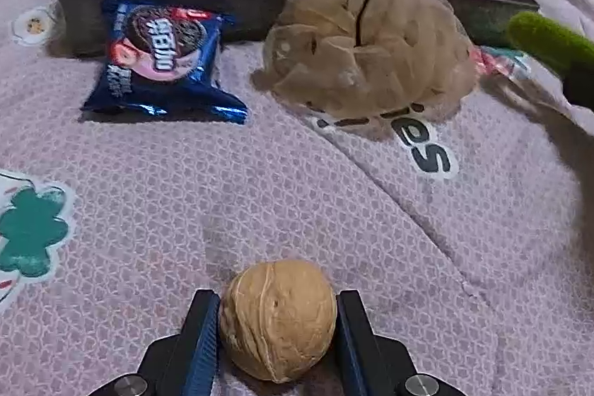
<question>How wide is the round walnut at pixel (278, 307), so I know how far to open the claw?</question>
<answer>around 0.029 m</answer>
<question>I want the one farther from the camera, the round walnut at pixel (278, 307) or the blue cookie packet at pixel (155, 71).</question>
<answer>the blue cookie packet</answer>
